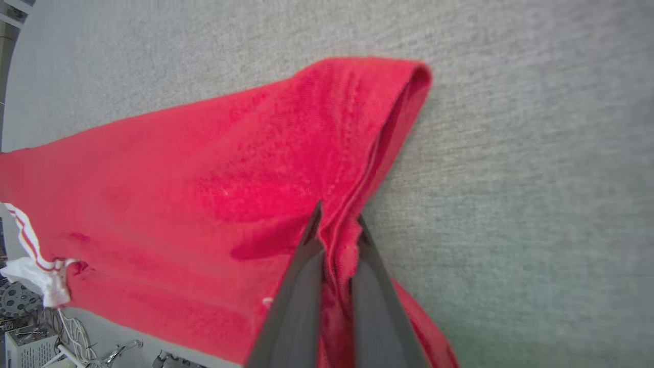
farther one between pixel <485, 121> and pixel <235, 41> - Pixel <235, 41>
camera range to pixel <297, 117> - 3.8 in
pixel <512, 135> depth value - 2.9 in
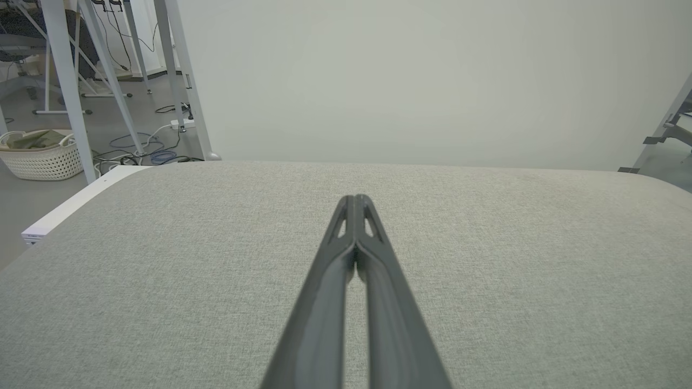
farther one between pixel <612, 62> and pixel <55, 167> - Pixel <55, 167>
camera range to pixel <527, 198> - 15.3 in
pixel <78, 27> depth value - 72.0 in
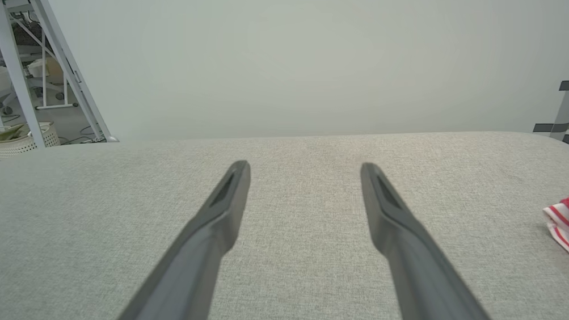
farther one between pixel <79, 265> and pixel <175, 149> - Pixel <175, 149>
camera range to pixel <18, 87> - 42.6 in
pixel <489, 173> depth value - 13.0 in
